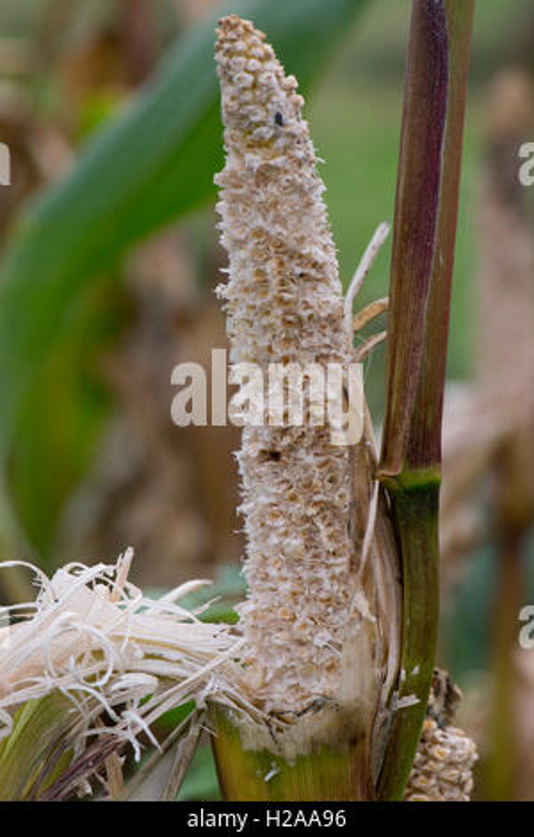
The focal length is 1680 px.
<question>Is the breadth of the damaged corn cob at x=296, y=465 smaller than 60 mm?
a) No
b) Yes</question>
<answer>b</answer>
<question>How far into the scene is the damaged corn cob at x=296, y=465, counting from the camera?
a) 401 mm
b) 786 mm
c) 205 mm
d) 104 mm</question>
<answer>a</answer>
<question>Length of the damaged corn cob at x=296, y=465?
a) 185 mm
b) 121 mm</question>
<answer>a</answer>
